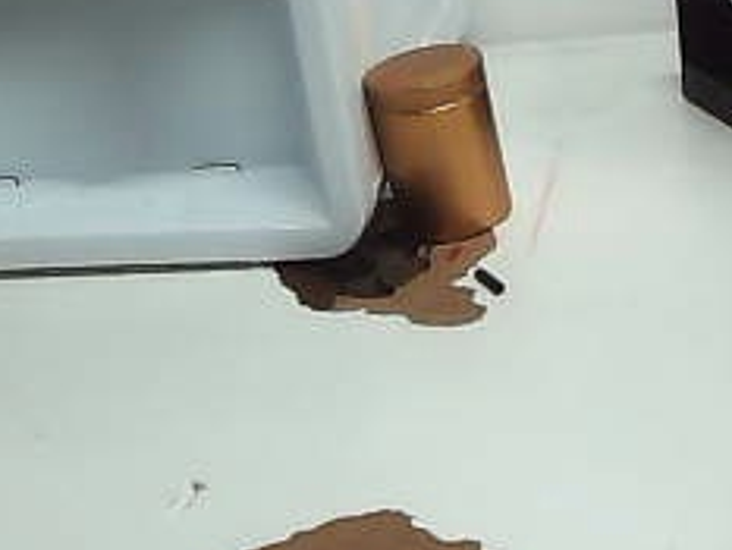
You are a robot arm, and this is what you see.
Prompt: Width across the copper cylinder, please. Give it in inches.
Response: 1.8

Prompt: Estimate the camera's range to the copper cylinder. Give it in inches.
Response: 21.2

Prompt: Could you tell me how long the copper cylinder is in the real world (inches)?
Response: 3.0

